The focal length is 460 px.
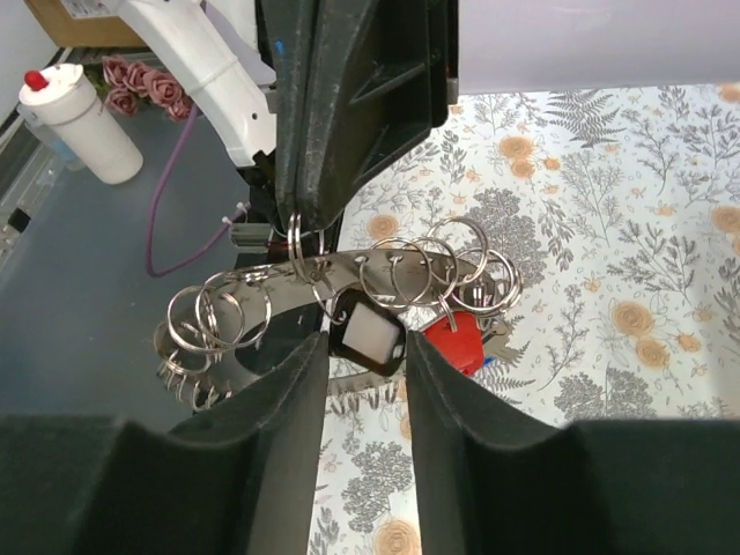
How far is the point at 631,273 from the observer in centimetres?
50.1

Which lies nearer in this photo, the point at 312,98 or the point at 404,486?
the point at 312,98

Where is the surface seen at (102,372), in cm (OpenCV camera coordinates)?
(-32.4, 10.9, 54.5)

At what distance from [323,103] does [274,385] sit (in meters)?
0.074

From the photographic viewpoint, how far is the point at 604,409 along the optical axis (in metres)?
0.432

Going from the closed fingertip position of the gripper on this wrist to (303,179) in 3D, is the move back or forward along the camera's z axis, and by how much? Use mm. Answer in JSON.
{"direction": "back", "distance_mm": 31}

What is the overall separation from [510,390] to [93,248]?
1.980 feet

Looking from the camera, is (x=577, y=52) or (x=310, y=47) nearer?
(x=310, y=47)

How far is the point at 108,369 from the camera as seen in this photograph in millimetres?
546

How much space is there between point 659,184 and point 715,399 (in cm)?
27.1

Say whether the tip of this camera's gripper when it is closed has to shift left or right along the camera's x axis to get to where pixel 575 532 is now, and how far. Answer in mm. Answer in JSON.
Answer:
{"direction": "right", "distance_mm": 16}

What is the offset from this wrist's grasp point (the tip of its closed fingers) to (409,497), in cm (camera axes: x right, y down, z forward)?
(3.8, 18.1, 27.1)

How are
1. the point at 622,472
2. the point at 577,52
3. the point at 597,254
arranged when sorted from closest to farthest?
the point at 622,472, the point at 597,254, the point at 577,52

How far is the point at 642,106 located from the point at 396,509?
617mm

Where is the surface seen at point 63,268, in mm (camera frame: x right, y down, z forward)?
(-442, -20, 646)

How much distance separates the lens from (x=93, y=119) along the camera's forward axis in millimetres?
633

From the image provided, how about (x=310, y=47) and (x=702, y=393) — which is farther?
(x=702, y=393)

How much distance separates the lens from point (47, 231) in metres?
0.692

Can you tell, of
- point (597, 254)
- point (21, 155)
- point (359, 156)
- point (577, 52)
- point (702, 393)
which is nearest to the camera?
point (359, 156)

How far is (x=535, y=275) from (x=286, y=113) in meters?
0.451

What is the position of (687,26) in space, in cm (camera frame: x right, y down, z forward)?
(44.4, -36.0, 63.0)

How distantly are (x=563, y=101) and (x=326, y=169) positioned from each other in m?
0.659

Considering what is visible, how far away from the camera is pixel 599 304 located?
488 mm

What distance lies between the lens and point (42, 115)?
1.970 ft

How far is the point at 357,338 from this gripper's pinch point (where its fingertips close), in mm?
4

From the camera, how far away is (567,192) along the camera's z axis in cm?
57.3

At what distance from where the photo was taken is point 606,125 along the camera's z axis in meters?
0.622
